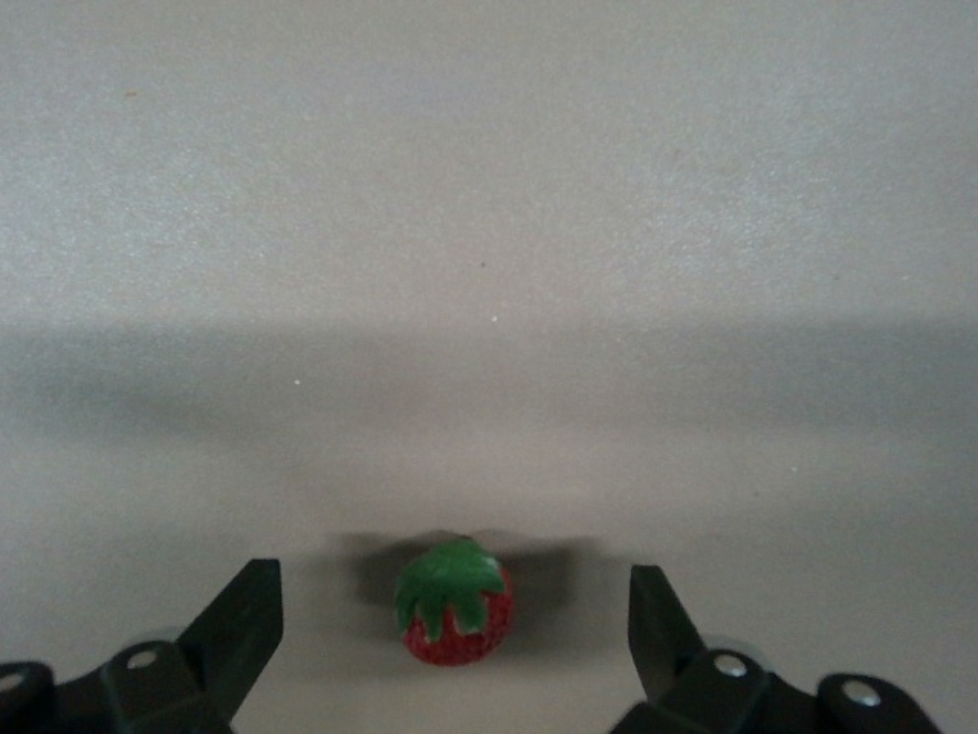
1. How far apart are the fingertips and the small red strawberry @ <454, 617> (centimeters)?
About 2.4 cm from the small red strawberry @ <454, 617>.
